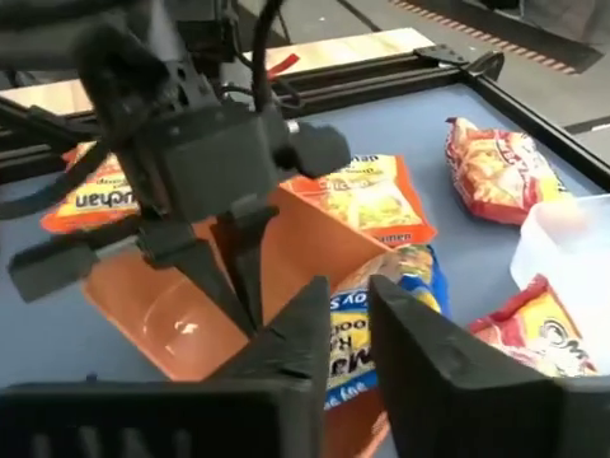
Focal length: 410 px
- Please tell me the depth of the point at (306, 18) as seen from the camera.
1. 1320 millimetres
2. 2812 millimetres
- 2
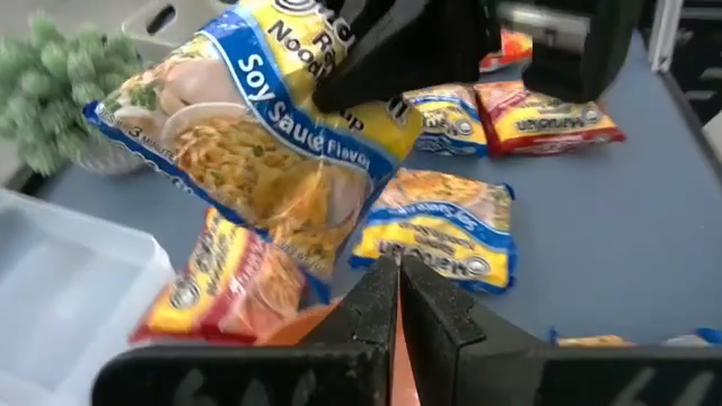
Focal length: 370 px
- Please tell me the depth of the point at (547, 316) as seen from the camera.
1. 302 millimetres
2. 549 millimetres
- 1
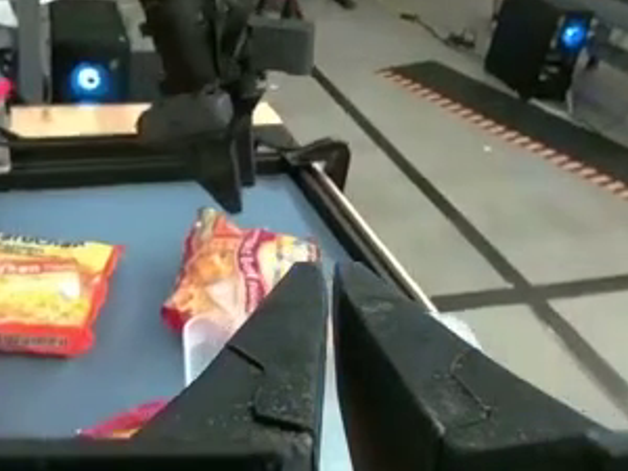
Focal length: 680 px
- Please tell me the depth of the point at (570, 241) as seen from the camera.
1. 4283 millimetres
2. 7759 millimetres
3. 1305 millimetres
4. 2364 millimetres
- 4
